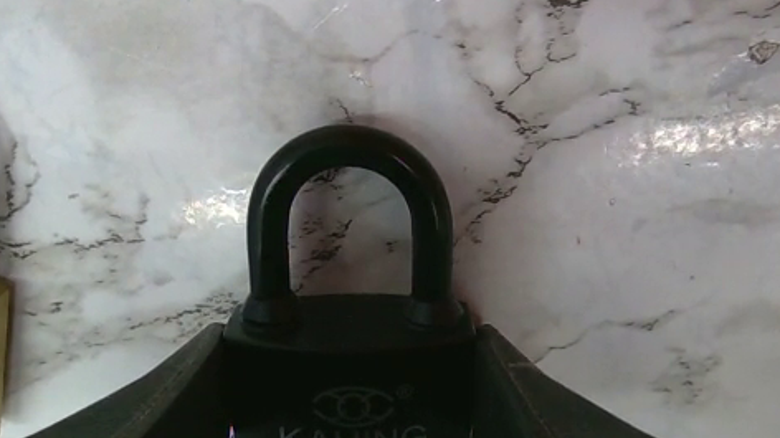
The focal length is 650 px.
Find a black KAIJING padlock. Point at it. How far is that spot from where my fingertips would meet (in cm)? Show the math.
Where the fingertips would meet: at (355, 339), depth ~ 14.9 cm
Black KAIJING padlock: at (347, 385), depth ~ 12.9 cm
Ahead = object depth - fingertip depth = 12.9 - 14.9 = -2.0 cm
Right of the fingertips ~ -0.1 cm
Down from the fingertips ~ 0.7 cm
Distance = sqrt(ahead**2 + right**2 + down**2) = sqrt((-2.0)**2 + (-0.1)**2 + 0.7**2) = 2.1 cm
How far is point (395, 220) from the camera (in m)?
0.14
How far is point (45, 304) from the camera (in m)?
0.17
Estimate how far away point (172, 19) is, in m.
0.13
